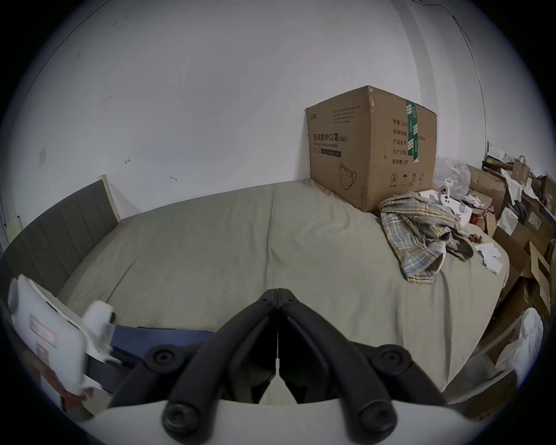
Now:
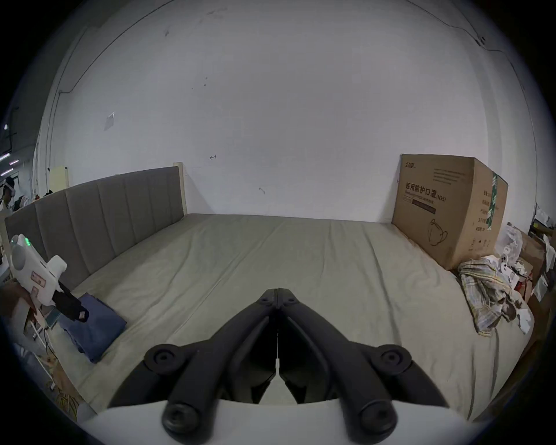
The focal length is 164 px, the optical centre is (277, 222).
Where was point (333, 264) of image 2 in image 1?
[223, 228]
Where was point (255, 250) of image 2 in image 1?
[162, 234]
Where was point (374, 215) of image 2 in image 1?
[290, 174]
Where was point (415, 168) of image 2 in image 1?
[318, 117]
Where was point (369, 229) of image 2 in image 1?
[281, 187]
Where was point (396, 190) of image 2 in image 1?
[307, 145]
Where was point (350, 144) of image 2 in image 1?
[247, 112]
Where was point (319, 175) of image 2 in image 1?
[222, 149]
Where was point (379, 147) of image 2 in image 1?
[279, 106]
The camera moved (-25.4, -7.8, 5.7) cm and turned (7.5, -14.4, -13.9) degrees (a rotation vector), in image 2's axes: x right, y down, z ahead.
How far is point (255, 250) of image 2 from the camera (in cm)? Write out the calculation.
In image 1: (162, 234)
Lens distortion: too large to triangulate
Depth by eye: about 64.1 cm
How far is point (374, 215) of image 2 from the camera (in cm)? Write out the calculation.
In image 1: (290, 174)
Lens distortion: too large to triangulate
Depth by eye: about 100.8 cm
